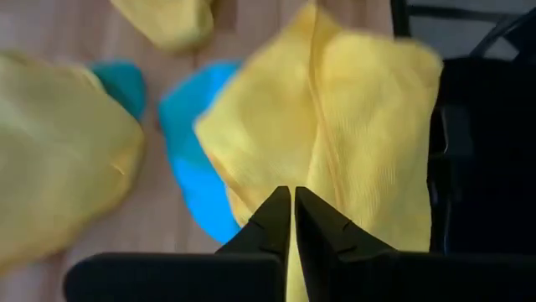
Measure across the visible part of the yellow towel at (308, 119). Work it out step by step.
Physical size ≈ 15.8 cm
Opposite edges: (214, 105), (428, 138)
Size in pixels = √((428 - 214)² + (138 - 105)²) = 217 px
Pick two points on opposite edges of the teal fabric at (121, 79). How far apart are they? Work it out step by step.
Physical size ≈ 5.7 cm
Opposite edges: (104, 62), (145, 103)
Size in pixels = √((145 - 104)² + (103 - 62)²) = 58 px
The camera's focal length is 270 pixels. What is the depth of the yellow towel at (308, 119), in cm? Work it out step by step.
Distance = focal length × physical size / size in pixels = 270 × 15.8 / 217 = 19.7 cm
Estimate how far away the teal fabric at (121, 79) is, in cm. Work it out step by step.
Distance = focal length × physical size / size in pixels = 270 × 5.7 / 58 = 26.5 cm
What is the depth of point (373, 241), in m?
0.063
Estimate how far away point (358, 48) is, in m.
0.186
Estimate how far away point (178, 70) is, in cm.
27.4
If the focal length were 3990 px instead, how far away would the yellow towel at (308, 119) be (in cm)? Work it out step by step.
Distance = focal length × physical size / size in pixels = 3990 × 15.8 / 217 = 290.5 cm
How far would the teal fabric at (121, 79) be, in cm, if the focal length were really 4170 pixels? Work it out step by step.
Distance = focal length × physical size / size in pixels = 4170 × 5.7 / 58 = 409.8 cm
